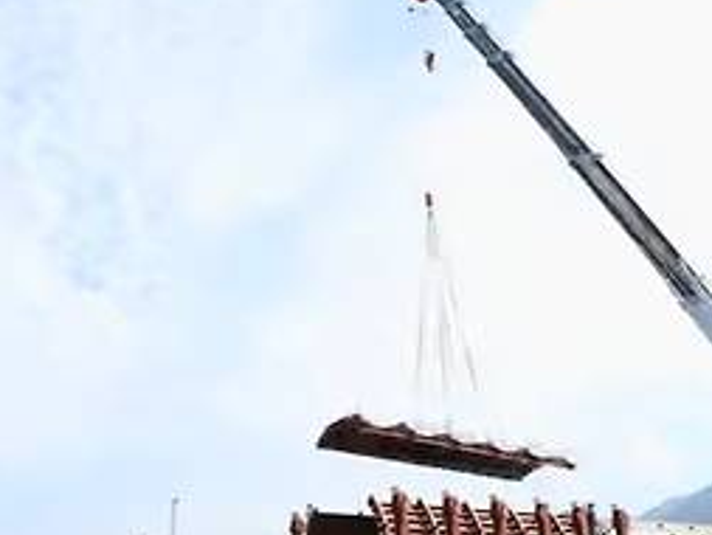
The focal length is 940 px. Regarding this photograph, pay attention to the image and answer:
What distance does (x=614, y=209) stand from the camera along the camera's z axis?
72.6ft

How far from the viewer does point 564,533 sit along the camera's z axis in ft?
83.8

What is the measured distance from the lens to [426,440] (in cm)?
2323

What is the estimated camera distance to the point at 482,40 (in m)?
24.1

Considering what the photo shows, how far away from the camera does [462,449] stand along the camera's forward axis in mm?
24163

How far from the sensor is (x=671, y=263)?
2176cm

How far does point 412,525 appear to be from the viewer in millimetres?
22652

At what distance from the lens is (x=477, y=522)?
23.9 meters

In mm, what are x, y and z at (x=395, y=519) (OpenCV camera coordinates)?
(939, 6207, 22481)

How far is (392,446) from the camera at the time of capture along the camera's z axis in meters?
23.1
